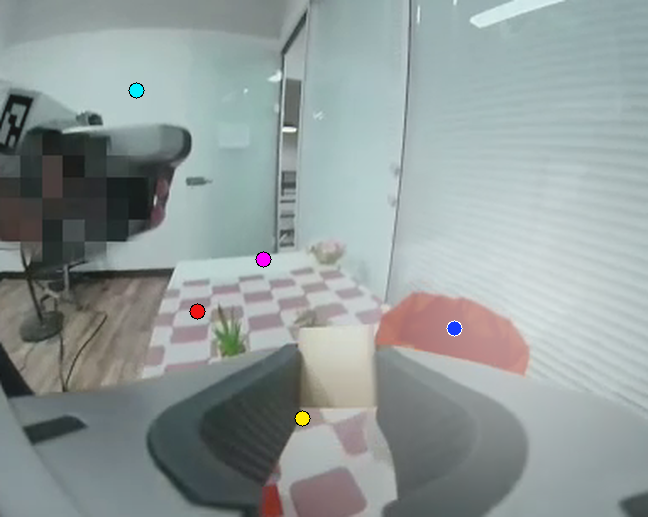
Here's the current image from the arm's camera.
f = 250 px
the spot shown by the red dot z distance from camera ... 645 millimeters
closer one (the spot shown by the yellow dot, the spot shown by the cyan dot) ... The spot shown by the yellow dot
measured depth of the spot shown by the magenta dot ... 1018 millimeters
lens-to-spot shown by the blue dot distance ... 349 millimeters
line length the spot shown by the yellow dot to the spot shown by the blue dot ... 276 millimeters
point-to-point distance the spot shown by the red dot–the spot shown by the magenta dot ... 410 millimeters
